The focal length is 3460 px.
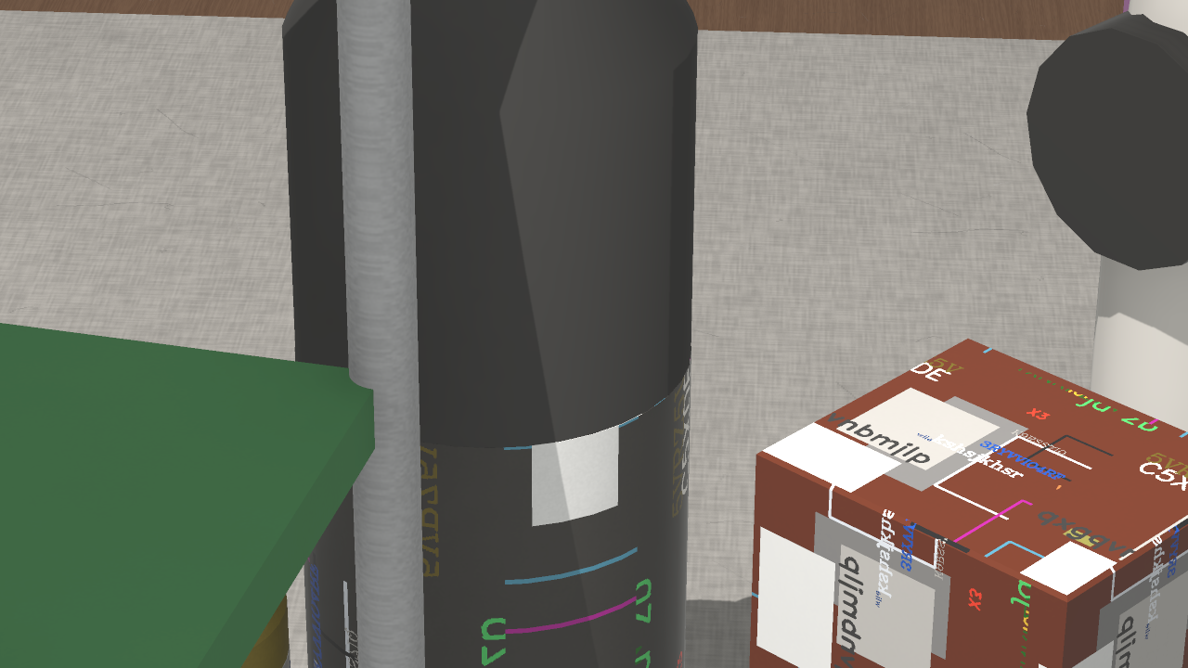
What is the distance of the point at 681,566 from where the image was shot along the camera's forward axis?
784mm

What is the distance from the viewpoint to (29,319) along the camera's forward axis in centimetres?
110.9

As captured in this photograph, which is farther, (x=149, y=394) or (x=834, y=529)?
(x=149, y=394)

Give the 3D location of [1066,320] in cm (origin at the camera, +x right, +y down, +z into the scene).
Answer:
(15.2, -0.4, 111.2)

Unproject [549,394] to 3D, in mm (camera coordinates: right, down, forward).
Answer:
(-9, 13, 727)

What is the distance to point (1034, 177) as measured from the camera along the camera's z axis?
1.204m

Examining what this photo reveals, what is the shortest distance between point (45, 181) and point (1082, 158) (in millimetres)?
438

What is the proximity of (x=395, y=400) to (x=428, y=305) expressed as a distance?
0.032 m

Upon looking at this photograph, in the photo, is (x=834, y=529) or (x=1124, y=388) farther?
(x=1124, y=388)

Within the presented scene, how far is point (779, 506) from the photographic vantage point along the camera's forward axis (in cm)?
64.6

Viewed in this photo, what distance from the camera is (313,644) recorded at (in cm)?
78.9

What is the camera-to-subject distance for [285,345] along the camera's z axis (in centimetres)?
109.4

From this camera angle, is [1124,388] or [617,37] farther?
[1124,388]

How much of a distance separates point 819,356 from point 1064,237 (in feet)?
0.397

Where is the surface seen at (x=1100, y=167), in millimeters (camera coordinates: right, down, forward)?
(130, -43, 890)

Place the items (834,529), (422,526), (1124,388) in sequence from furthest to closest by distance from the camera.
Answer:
(1124,388) > (422,526) > (834,529)

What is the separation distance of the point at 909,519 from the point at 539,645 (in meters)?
0.154

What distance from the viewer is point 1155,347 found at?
0.912 meters

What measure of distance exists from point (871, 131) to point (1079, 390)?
1.892ft

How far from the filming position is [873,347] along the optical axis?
3.594ft

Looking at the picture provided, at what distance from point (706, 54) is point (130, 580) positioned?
2.279 ft

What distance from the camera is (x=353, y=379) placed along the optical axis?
69.3 cm

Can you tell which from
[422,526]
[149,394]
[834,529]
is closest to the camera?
[834,529]
